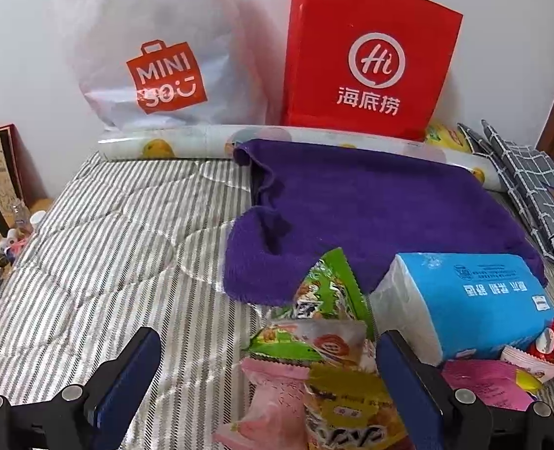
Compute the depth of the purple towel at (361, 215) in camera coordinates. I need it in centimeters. ~32.4 centimeters
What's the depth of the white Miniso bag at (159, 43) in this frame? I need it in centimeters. ~29.3 centimeters
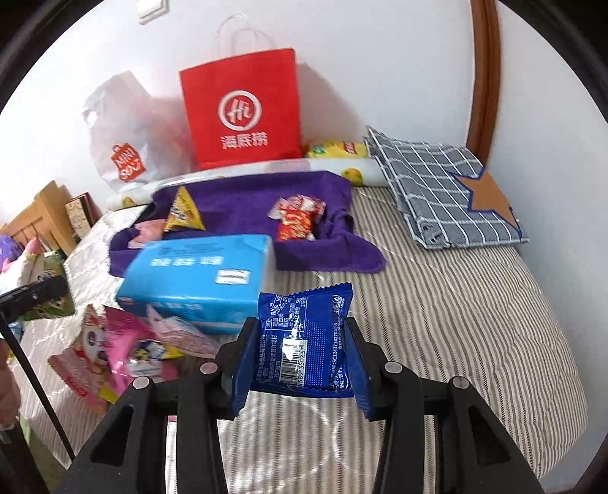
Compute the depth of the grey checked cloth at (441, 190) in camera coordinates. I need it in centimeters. ~34.1 centimeters
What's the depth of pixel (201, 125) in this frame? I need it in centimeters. ~38.4 centimeters
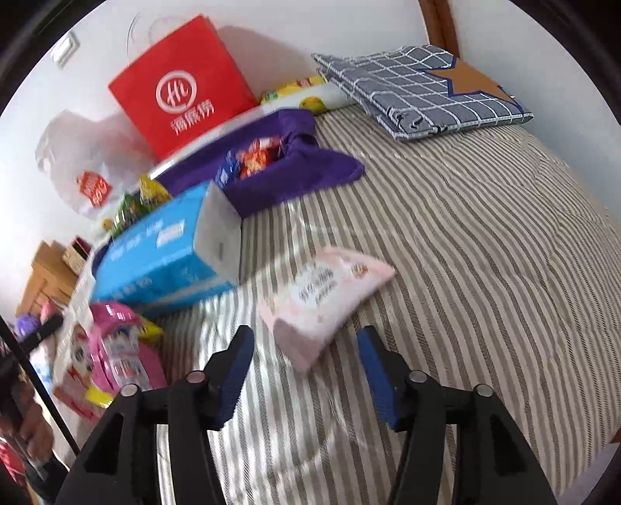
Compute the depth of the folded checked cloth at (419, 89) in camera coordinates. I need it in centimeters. ~23.7 centimeters
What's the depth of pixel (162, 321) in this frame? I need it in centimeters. ~18.4 centimeters
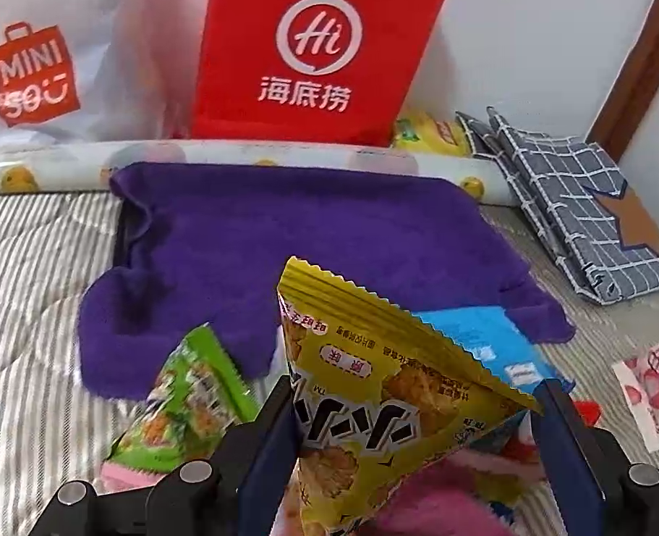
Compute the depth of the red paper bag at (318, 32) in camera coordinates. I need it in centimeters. ~39.7 centimeters
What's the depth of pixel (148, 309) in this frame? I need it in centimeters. ~28.3 centimeters
